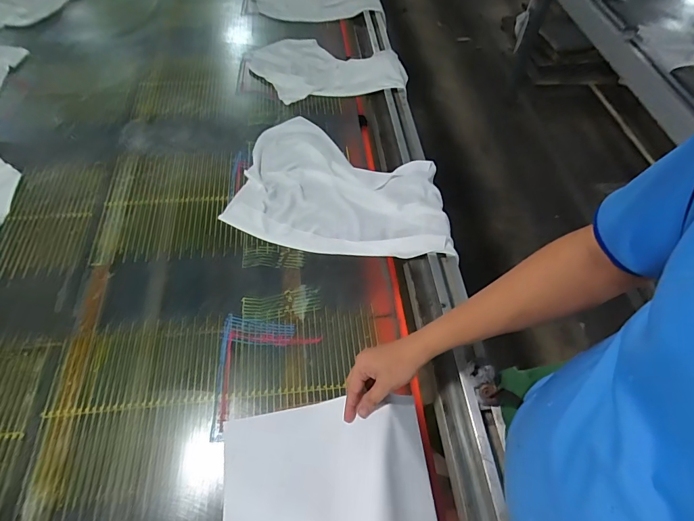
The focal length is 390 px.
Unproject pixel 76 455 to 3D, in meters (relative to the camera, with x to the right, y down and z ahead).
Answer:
(-0.376, 0.271, 0.537)

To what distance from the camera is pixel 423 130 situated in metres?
1.97

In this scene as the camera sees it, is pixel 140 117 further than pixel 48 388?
Yes

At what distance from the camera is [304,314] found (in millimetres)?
660

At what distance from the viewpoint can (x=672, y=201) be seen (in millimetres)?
284

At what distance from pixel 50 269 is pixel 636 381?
844 millimetres

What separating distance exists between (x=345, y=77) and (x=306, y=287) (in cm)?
56.7

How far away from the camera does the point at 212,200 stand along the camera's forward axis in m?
0.78

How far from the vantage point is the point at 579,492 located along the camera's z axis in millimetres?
292

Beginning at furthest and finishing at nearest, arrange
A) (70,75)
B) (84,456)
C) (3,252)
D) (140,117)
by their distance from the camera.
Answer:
(70,75) → (140,117) → (3,252) → (84,456)

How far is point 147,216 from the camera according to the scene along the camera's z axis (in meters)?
0.75

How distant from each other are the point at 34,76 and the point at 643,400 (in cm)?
134.6

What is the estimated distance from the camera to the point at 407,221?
74.4cm

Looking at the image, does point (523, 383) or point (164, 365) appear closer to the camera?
point (523, 383)

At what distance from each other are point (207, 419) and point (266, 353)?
4.97 inches

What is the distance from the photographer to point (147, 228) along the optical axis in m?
0.74

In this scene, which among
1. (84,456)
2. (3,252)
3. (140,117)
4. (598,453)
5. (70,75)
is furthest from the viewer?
(70,75)

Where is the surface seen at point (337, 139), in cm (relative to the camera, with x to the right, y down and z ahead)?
(-2.1, -28.2, 89.7)

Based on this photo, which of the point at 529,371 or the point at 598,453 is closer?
the point at 598,453

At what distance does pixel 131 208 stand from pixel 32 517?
20.04 inches

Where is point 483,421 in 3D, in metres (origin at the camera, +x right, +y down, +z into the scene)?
(0.197, 0.233, 0.558)

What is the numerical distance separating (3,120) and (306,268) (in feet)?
2.66

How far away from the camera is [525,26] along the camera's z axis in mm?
1828
